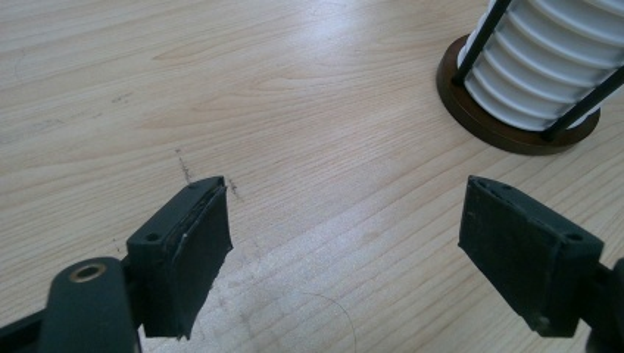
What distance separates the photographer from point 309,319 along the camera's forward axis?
14.6 cm

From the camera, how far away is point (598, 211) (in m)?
0.184

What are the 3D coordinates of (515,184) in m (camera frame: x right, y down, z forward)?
(0.121, 0.005, 0.189)

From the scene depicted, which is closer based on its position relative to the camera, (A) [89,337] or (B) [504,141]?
(A) [89,337]

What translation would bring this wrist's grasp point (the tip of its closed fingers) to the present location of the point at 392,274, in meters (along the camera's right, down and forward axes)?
(0.030, 0.041, 0.045)

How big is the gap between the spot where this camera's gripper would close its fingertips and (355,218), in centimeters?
6.2

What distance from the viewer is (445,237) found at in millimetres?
170

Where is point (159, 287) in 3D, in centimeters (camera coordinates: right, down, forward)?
(-3.3, 2.4, 6.8)

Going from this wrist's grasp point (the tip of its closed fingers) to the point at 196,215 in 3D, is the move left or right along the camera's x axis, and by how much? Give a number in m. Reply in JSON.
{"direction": "left", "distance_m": 0.039}

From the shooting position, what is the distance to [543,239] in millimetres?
68

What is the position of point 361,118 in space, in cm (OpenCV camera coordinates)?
(3.2, -3.8, 20.6)

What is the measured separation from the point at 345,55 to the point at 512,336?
0.198 m

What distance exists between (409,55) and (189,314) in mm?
230

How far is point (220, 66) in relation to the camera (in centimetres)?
22.0

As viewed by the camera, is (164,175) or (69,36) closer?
(164,175)

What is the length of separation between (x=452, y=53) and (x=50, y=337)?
25.1cm

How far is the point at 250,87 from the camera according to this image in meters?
0.213

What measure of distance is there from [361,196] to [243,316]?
86 mm

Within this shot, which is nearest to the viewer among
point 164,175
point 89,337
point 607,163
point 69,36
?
point 89,337

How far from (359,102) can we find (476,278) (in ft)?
0.409

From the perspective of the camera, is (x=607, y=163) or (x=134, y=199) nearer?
(x=134, y=199)

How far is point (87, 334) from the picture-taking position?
50 millimetres

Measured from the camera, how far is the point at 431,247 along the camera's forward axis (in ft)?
0.547

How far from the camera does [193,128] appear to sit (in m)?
0.194

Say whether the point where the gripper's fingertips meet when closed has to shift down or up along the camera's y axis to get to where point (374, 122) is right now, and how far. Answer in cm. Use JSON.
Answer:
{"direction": "up", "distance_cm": 4.2}

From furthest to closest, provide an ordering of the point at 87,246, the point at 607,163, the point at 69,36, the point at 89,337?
the point at 69,36, the point at 607,163, the point at 87,246, the point at 89,337

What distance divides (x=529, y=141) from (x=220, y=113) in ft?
0.628
